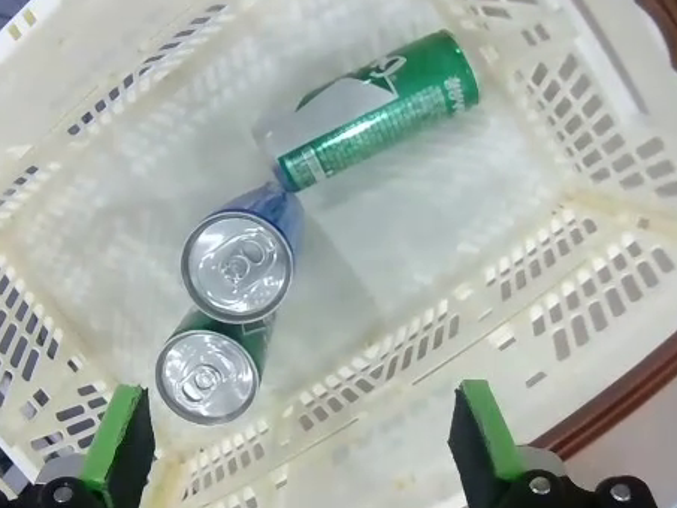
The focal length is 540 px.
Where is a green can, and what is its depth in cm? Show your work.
Position in the image: (380, 111)
Edge pixels: (350, 75), (385, 146)
Size in pixels = √((385 − 350)² + (146 − 75)²) = 79 px
Actual size ≈ 4.7 cm
Depth = focal length × actual size ÷ size in pixels = 540 × 4.7 ÷ 79 = 32.1 cm
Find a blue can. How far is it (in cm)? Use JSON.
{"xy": [239, 262], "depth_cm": 24.0}
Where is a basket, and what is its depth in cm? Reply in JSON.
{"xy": [620, 366], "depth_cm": 17.6}
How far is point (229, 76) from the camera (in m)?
0.352
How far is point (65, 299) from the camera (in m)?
0.396
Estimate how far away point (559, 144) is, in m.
0.309
